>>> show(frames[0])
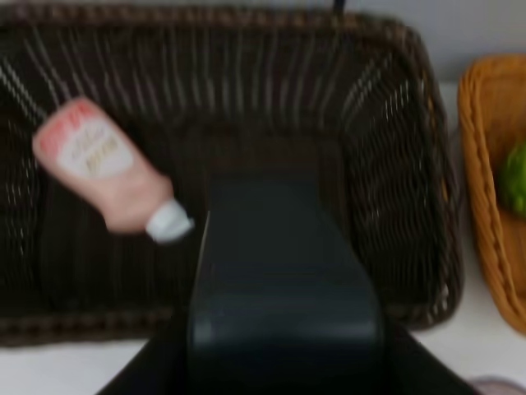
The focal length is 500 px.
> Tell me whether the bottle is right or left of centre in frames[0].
Left.
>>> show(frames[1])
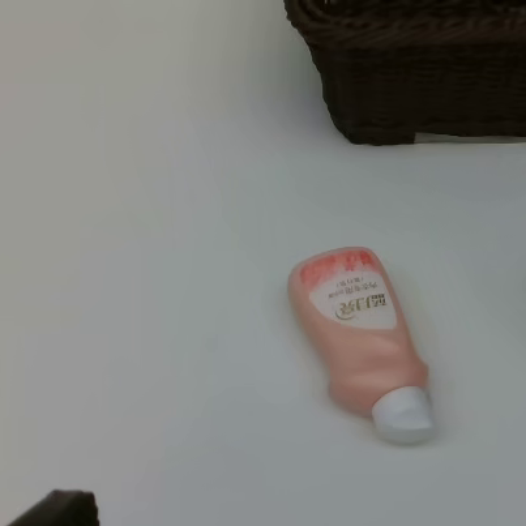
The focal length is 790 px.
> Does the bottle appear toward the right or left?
Right.
